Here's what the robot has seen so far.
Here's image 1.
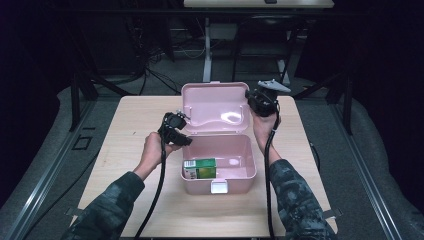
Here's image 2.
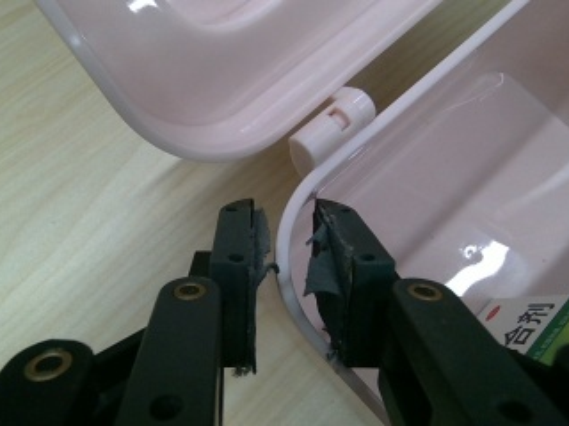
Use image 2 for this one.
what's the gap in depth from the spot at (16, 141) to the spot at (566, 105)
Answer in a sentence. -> The extra depth of the spot at (566, 105) over the spot at (16, 141) is 3.9 centimeters.
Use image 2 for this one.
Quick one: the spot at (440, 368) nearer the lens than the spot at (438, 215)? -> Yes
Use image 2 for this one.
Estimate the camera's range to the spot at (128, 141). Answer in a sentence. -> The spot at (128, 141) has a depth from the camera of 21.4 centimeters.
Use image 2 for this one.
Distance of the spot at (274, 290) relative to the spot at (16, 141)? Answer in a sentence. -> The estimated distance from the spot at (274, 290) to the spot at (16, 141) is 16.8 centimeters.
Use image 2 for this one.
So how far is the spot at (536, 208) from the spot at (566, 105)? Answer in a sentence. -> Going straight from the spot at (536, 208) to the spot at (566, 105) covers 6.7 centimeters.
